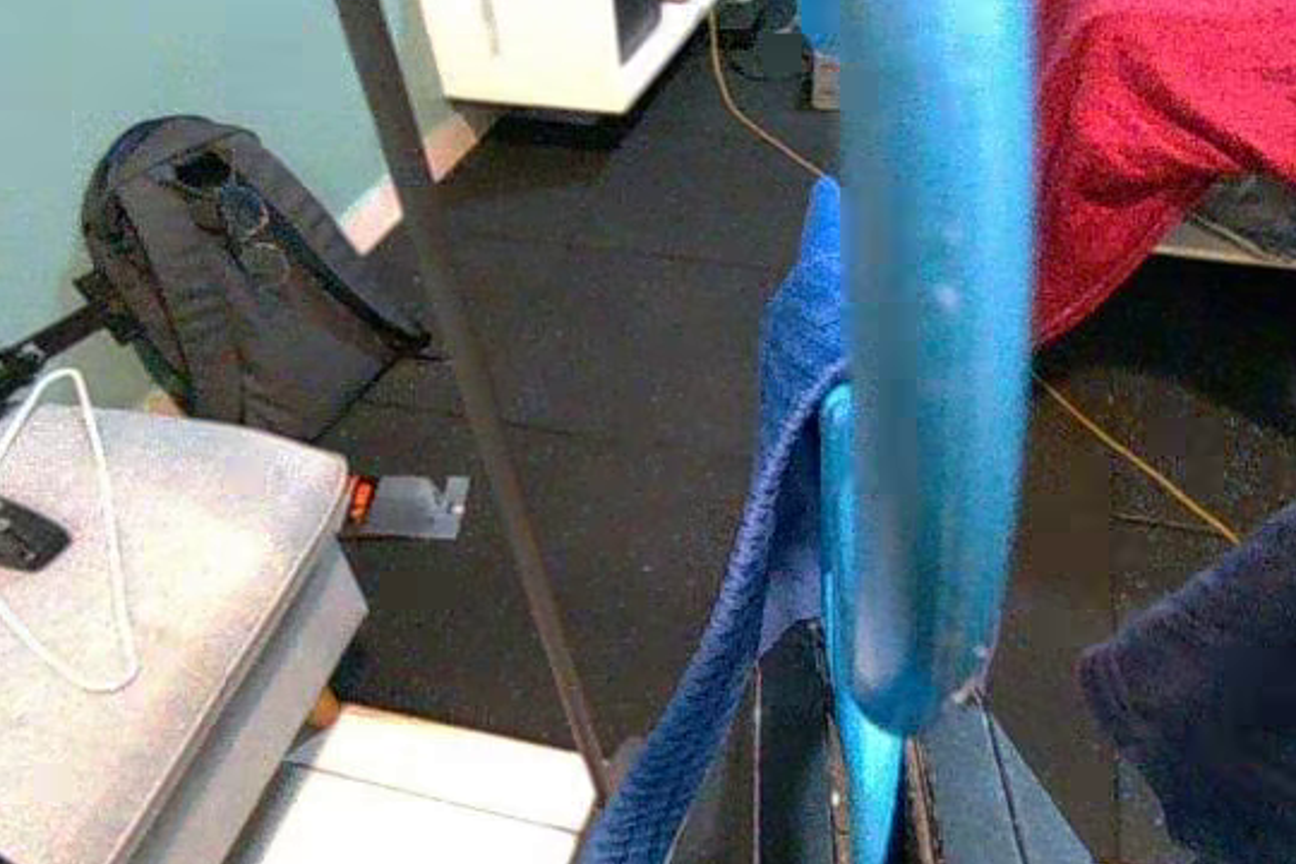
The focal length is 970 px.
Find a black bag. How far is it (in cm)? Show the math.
Pixel: (265, 322)
Edge pixels: (140, 351), (317, 204)
Apparent span = sqrt((317 - 140)**2 + (351 - 204)**2) = 230 px
Real span ~ 28.9 cm
Depth = focal length * real span / apparent span = 970 * 28.9 / 230 = 121.9 cm
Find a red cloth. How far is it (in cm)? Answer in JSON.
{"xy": [1191, 70], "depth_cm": 110.1}
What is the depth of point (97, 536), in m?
0.762
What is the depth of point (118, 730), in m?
0.657
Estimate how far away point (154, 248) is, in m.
1.135
